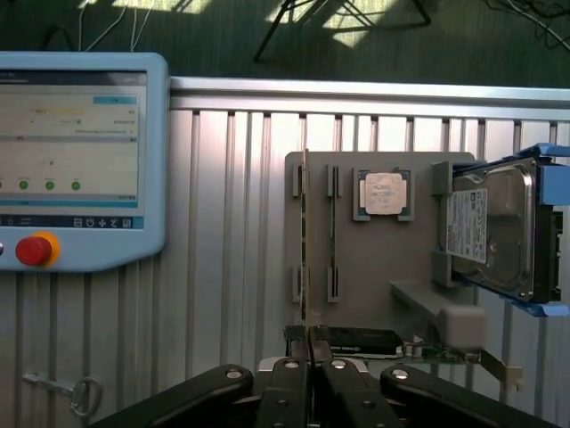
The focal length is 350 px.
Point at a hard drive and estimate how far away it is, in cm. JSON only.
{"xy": [500, 234], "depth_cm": 26.7}
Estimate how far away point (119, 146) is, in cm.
36.2
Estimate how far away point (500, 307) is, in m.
0.39
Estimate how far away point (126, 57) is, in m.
0.35
